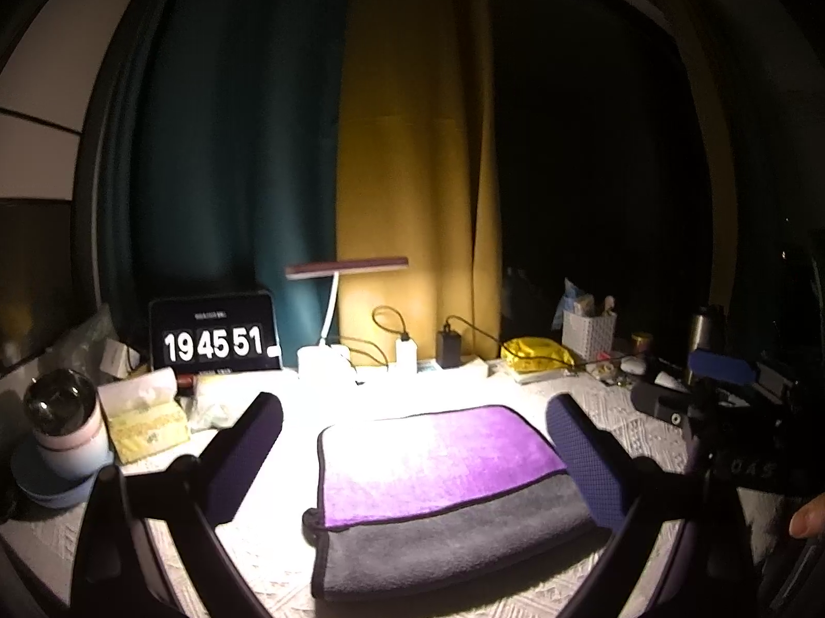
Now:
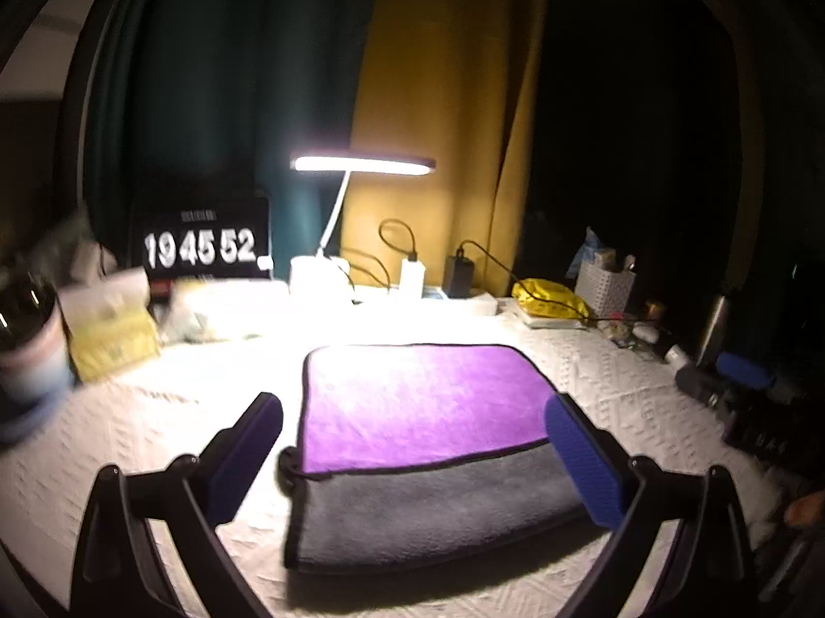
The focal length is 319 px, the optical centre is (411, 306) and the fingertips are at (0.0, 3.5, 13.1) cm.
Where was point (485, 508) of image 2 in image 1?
[475, 542]
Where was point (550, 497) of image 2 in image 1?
[533, 527]
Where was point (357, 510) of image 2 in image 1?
[370, 551]
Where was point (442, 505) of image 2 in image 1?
[440, 543]
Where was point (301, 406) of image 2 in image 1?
[318, 476]
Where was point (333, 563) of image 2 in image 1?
[351, 590]
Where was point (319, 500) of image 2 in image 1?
[338, 546]
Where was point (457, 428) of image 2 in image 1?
[452, 482]
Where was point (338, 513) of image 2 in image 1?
[355, 554]
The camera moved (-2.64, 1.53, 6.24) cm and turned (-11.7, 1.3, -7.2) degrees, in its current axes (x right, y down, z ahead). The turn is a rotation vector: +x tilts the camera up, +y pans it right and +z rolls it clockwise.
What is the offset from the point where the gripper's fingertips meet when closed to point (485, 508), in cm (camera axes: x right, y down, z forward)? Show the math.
Same point in image 1: (475, 542)
Lens distortion: too large to triangulate
Estimated depth ≈ 19.5 cm
Right of the camera ≈ 5.4 cm
Down from the camera ≈ 14.8 cm
Offset = (right, down, depth) - fingertips = (5.4, 14.8, 19.5) - (0.0, 3.5, 13.1) = (5.4, 11.3, 6.4) cm
Between the fingers? no
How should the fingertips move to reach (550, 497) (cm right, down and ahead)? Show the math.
Same point in image 1: (533, 527)
Lens distortion: too large to triangulate
Estimated depth ≈ 20.0 cm
Right of the camera ≈ 10.9 cm
Down from the camera ≈ 15.0 cm
Offset = (right, down, depth) - fingertips = (10.9, 15.0, 20.0) - (0.0, 3.5, 13.1) = (10.9, 11.5, 6.9) cm
Between the fingers? no
